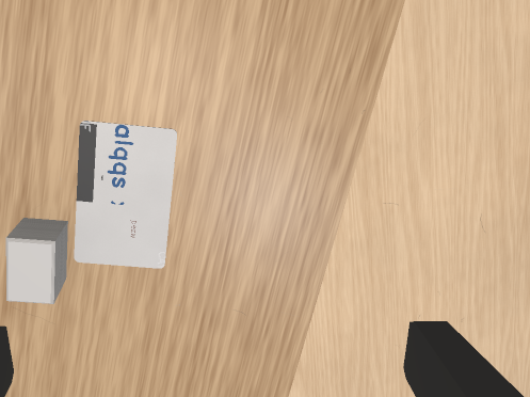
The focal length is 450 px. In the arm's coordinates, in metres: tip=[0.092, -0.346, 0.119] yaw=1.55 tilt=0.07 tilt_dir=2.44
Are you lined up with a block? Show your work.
Block: at (36, 260)
Going straight down, the gripper lands at: (192, 150)
Error right in the picture ≈ -0.083 m
Error up in the picture ≈ -0.051 m
Picture right, in the arm's axes = (cos(yaw), sin(yaw)) = (cos(1.55), sin(1.55)) = (0.021, 1.000)
Picture up, in the arm's axes = (-sin(yaw), cos(yaw)) = (-1.000, 0.021)
Move = error right × picture right + error up × picture up = -0.083 × (0.021, 1.000) + (-0.051) × (-1.000, 0.021) = (0.049, -0.084) m
Goal = tip + move = (0.092, -0.346) + (0.049, -0.084) = (0.141, -0.430) m
Distance to move = √(0.049² + (-0.084)²) = 0.097 m
Lined up (within 0.02 m)? 0.097 ≥ 0.02, so no
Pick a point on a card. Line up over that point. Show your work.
Card: at (124, 193)
Going straight down, the gripper lands at: (192, 150)
Error right in the picture ≈ -0.039 m
Error up in the picture ≈ -0.025 m
Picture right, in the arm's axes = (cos(yaw), sin(yaw)) = (cos(1.55), sin(1.55)) = (0.021, 1.000)
Picture up, in the arm's axes = (-sin(yaw), cos(yaw)) = (-1.000, 0.021)
Move = error right × picture right + error up × picture up = -0.039 × (0.021, 1.000) + (-0.025) × (-1.000, 0.021) = (0.024, -0.040) m
Goal = tip + move = (0.092, -0.346) + (0.024, -0.040) = (0.116, -0.386) m
Distance to move = √(0.024² + (-0.040)²) = 0.047 m
Lined up before the move (within 0.02 m)? 0.047 ≥ 0.02, so no
